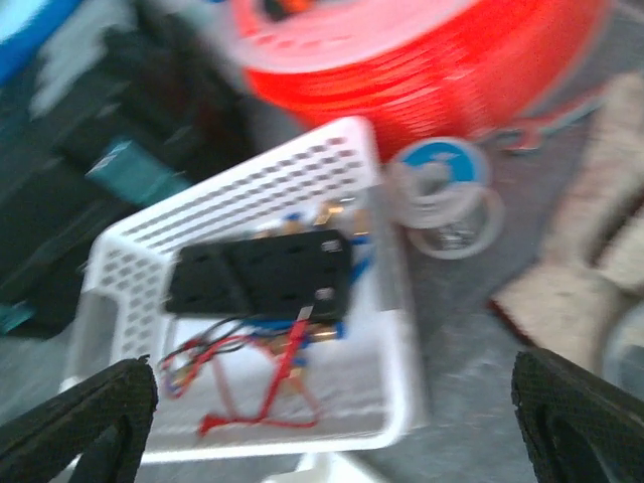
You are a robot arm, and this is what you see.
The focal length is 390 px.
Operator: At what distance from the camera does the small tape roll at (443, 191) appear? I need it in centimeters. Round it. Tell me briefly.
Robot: Measured from the camera, the small tape roll at (443, 191) is 24 centimetres away.
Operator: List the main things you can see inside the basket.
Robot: Black rectangular object, red and black wires, small brass-coloured and blue parts
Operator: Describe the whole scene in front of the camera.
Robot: A white plastic basket holding a black rectangular object, red and black wires and some small brass-coloured and blue parts sits on a grey surface. Behind it is a large bright red-orange coil or spool, with dark bulky items to the left and a clear roll with a blue centre to the right. Two dark gripper fingers show at the lower edges, and much of the picture is slightly blurry.
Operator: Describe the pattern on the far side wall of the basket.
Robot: The wall is perforated with rows of small holes.
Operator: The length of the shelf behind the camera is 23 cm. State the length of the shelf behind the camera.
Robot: 23 cm
